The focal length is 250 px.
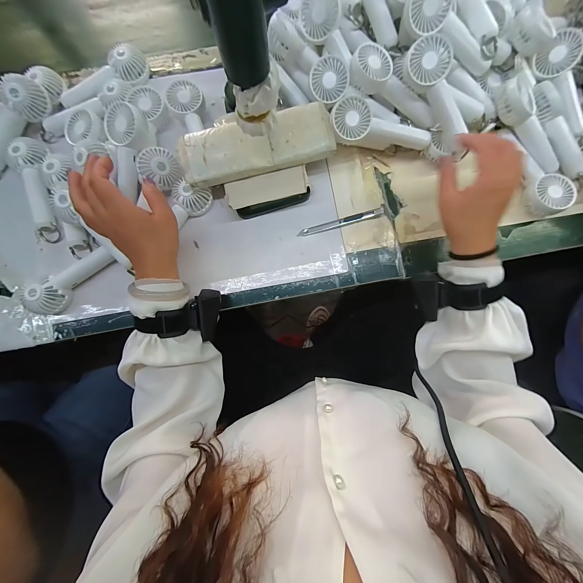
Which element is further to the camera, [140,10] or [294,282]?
[140,10]

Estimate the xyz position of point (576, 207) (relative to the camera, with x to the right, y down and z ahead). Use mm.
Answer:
(450, -133, 399)

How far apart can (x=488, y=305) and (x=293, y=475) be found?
29.5 cm

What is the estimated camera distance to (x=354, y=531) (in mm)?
169

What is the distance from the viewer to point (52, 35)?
649 millimetres

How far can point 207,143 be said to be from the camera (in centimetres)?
35.2

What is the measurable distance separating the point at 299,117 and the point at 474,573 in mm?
464

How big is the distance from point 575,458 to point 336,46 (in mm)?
1588

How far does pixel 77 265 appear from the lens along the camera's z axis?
0.364m

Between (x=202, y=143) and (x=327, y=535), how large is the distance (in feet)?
1.446

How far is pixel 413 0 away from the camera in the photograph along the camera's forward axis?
1.042 feet

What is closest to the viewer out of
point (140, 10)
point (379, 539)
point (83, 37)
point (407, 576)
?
point (407, 576)

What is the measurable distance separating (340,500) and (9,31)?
1.300 m

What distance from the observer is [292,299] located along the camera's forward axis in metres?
1.074

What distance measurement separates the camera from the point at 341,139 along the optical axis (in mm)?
360

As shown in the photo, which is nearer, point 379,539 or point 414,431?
point 379,539

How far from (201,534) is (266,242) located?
1.076ft

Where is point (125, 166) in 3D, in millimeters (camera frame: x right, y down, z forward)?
(-241, -182, 368)

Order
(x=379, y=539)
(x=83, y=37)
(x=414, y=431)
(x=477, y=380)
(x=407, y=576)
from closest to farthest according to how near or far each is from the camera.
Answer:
1. (x=407, y=576)
2. (x=379, y=539)
3. (x=414, y=431)
4. (x=477, y=380)
5. (x=83, y=37)

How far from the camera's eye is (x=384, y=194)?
397 mm

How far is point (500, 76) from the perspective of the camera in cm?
38.5

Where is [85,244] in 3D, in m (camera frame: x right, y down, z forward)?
(-0.315, -0.072, 0.386)
